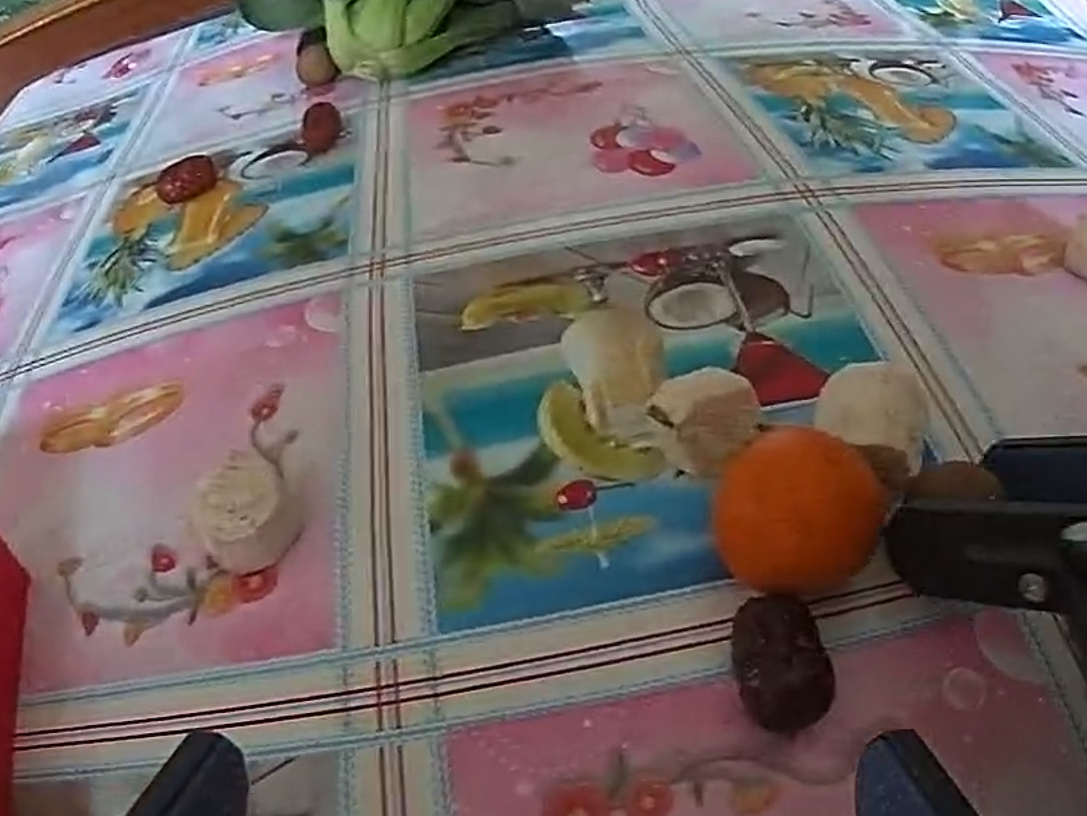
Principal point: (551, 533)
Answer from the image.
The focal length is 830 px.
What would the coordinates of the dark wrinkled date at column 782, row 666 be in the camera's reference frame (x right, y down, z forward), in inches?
(1.7, 1.0, 5.6)
